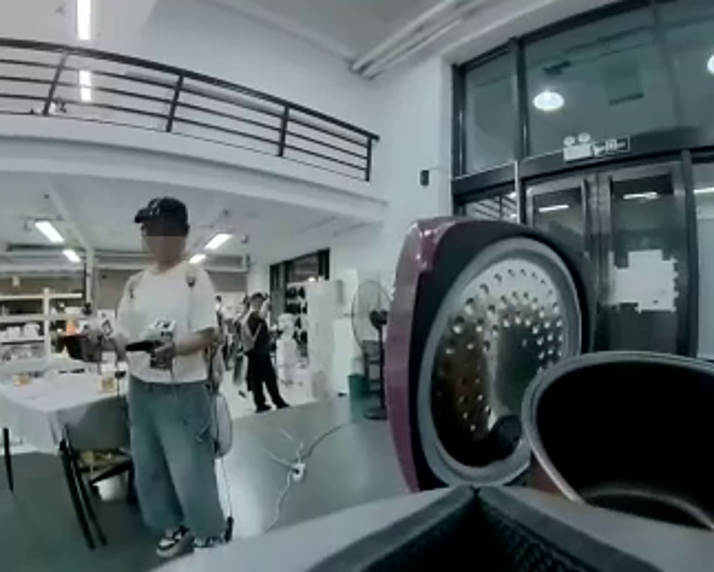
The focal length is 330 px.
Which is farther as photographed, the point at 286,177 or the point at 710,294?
the point at 286,177

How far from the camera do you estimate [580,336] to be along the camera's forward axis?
0.307 meters

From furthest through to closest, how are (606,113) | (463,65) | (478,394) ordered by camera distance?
1. (463,65)
2. (606,113)
3. (478,394)

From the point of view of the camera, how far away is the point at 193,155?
3.320m

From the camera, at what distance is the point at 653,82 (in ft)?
7.007

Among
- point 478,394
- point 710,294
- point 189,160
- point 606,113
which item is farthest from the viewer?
point 189,160

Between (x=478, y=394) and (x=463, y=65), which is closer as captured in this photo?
(x=478, y=394)

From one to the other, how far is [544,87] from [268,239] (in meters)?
5.243

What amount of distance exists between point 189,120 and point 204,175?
2.338ft

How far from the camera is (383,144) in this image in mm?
4803

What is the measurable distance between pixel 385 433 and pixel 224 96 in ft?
13.370

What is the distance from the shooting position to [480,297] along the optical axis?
24.9 cm

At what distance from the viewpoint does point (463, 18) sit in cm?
347.0

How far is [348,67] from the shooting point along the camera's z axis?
4792 millimetres

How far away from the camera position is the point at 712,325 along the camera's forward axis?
168.1cm

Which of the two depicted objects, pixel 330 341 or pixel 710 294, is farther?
pixel 330 341

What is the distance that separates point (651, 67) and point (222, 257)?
8.471 m

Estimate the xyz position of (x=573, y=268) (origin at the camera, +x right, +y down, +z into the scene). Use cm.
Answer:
(21.4, -2.3, 28.7)

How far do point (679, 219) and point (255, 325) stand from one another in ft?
16.586

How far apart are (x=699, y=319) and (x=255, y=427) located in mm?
4430

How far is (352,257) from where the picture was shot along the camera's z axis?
5.288 m

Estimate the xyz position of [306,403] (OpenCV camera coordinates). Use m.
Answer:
(-0.719, 1.523, 4.384)

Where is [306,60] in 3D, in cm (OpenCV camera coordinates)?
(-85.1, -308.2, 439.6)
